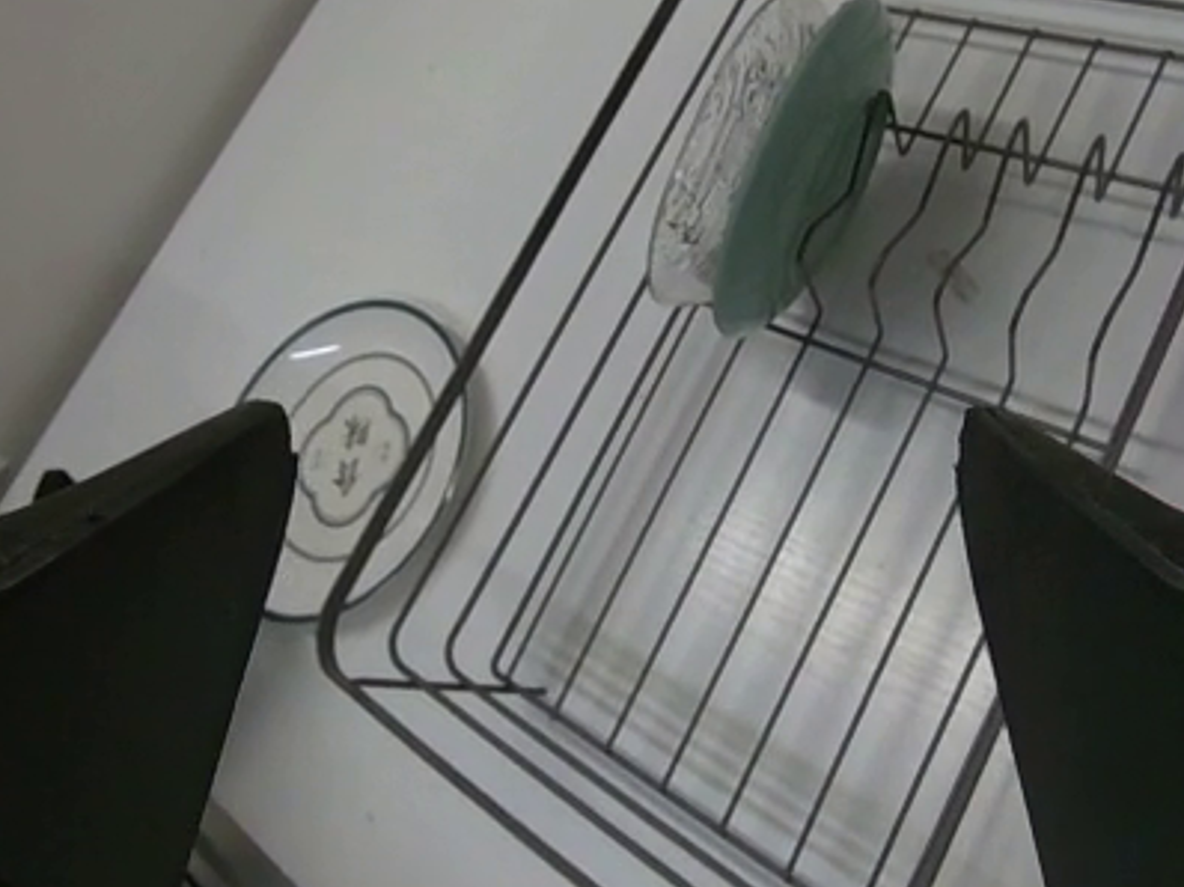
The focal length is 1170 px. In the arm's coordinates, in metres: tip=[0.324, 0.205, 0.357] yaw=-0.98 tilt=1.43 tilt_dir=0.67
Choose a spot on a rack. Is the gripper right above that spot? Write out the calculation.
Rack: at (989, 141)
Spot straight below the gripper: (1111, 773)
Offset right in the image ≈ -0.003 m
Offset up in the image ≈ 0.270 m
Image right, in the arm's axes = (cos(yaw), sin(yaw)) = (cos(-0.98), sin(-0.98)) = (0.557, -0.830)
Image up, in the arm's axes = (-sin(yaw), cos(yaw)) = (0.830, 0.557)
Move = offset right · image right + offset up · image up = -0.003 · (0.557, -0.830) + 0.270 · (0.830, 0.557) = (0.222, 0.153) m
New position = tip + move = (0.324, 0.205) + (0.222, 0.153) = (0.546, 0.358) m
Distance to move = √(0.222² + 0.153²) = 0.270 m
Lined up (within 0.02 m)? 0.270 ≥ 0.02, so no
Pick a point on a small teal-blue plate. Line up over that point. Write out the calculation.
Small teal-blue plate: at (834, 156)
Spot straight below the gripper: (1111, 773)
Offset right in the image ≈ -0.047 m
Offset up in the image ≈ 0.216 m
Image right, in the arm's axes = (cos(yaw), sin(yaw)) = (cos(-0.98), sin(-0.98)) = (0.557, -0.830)
Image up, in the arm's axes = (-sin(yaw), cos(yaw)) = (0.830, 0.557)
Move = offset right · image right + offset up · image up = -0.047 · (0.557, -0.830) + 0.216 · (0.830, 0.557) = (0.153, 0.159) m
New position = tip + move = (0.324, 0.205) + (0.153, 0.159) = (0.477, 0.364) m
Distance to move = √(0.153² + 0.159²) = 0.221 m
Lined up before moving (within 0.02 m)? 0.221 ≥ 0.02, so no
